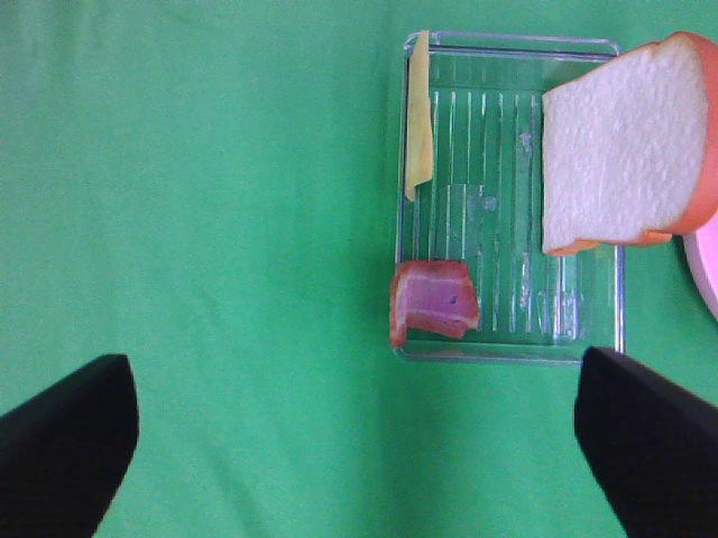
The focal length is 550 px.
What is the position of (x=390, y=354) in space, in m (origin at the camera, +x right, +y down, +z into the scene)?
(0.023, 0.073, 0.366)

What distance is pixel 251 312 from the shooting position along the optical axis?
1.194 feet

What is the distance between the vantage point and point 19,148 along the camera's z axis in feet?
1.21

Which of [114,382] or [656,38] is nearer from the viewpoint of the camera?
[114,382]

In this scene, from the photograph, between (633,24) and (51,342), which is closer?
(51,342)

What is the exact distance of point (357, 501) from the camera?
356 mm

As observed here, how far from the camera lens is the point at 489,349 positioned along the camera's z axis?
36.9 centimetres

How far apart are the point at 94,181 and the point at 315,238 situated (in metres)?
0.15

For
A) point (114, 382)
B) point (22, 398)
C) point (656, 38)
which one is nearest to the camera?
point (114, 382)

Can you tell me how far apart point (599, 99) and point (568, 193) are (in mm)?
58

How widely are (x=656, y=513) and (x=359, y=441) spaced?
281 millimetres

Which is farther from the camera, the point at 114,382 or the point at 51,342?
the point at 51,342

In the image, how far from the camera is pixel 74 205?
36.5 centimetres

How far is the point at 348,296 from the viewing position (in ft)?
1.21

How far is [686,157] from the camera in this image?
25.6 cm

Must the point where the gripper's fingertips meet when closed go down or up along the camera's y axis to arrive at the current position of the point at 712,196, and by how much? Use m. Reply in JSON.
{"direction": "up", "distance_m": 0.053}

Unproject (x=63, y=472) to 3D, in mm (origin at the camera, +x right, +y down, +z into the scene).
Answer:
(-48, 38, 92)

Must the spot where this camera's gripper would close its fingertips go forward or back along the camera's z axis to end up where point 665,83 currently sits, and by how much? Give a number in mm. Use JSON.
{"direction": "forward", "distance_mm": 153}

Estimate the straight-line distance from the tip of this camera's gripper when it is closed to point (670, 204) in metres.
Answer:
0.21

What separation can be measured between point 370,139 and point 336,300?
113 mm

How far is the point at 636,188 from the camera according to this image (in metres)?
0.29

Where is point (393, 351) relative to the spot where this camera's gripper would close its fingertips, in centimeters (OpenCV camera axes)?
(2.4, 3.9, 24.5)

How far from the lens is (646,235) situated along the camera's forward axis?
280 millimetres

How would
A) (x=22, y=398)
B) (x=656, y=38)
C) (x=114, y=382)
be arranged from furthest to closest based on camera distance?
(x=656, y=38), (x=22, y=398), (x=114, y=382)

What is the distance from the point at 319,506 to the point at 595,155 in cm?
27.4

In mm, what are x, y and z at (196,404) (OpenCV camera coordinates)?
(-103, 102, 357)

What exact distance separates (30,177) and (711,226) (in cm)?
44.9
